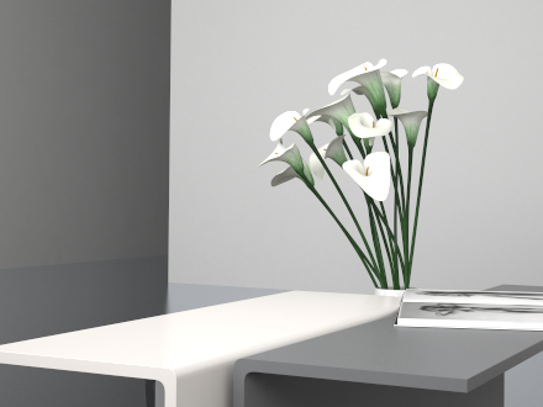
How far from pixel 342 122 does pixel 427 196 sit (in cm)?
304

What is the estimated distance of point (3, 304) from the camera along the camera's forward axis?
4841 millimetres

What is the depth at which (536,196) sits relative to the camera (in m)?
5.07

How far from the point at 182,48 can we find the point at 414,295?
13.7 feet

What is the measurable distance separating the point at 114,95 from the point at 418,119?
227 inches

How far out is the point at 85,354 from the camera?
137 centimetres

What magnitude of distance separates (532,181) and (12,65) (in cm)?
351

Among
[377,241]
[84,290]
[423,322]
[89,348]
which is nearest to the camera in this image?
[89,348]

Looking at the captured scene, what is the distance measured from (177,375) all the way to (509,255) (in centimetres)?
405

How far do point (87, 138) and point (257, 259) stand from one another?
2.34 metres

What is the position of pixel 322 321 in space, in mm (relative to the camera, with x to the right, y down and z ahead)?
(81, 188, 1747)

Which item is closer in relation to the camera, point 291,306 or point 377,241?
point 291,306

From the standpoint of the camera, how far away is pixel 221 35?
588 cm

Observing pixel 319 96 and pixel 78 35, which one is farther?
pixel 78 35

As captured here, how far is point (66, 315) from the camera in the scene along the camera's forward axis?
4453 millimetres

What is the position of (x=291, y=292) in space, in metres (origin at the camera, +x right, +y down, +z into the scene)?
(0.04, 0.18, 2.22)

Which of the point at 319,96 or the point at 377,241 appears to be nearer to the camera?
the point at 377,241

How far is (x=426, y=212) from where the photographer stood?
5.33 m

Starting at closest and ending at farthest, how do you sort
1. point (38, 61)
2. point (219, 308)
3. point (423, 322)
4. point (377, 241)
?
point (423, 322) → point (219, 308) → point (377, 241) → point (38, 61)

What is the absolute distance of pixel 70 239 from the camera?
7.49m

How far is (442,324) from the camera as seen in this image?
1.69 m

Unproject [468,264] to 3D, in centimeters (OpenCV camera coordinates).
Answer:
(94, 29, 523)

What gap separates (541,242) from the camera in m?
5.07
